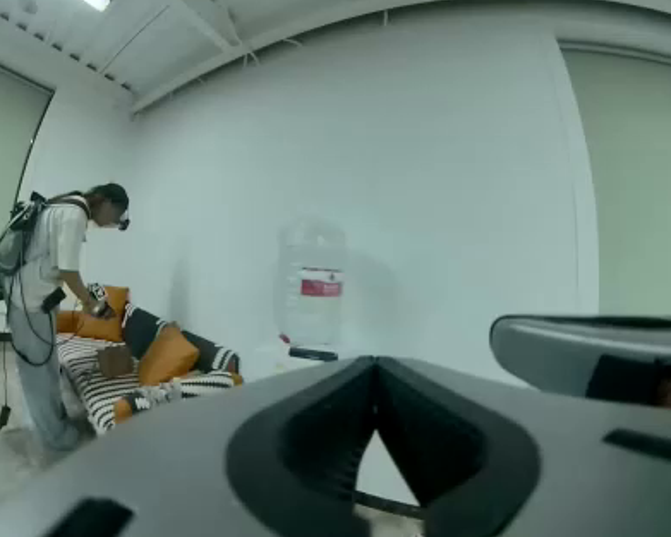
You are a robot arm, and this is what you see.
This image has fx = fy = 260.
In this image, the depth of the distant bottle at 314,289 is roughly 92.8 cm.
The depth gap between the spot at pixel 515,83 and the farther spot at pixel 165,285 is 99.6 cm.
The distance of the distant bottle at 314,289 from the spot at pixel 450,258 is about 54.0 cm.
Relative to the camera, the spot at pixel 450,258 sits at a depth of 96.4 cm.
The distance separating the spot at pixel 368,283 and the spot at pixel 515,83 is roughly 117.8 cm.
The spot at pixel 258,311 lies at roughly 139.9 cm from the camera.
